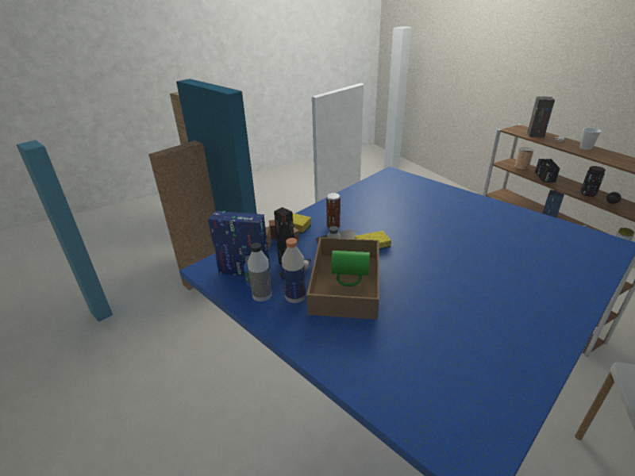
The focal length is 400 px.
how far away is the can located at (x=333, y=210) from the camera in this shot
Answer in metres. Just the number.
1.51
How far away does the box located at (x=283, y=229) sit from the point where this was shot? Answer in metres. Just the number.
1.27
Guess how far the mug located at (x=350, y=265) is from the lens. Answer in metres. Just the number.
1.22
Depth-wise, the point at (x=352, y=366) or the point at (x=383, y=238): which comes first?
point at (x=352, y=366)
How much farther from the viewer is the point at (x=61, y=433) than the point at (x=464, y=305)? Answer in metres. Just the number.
0.65
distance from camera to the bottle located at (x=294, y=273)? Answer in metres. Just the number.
1.15
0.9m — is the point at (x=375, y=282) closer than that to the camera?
No
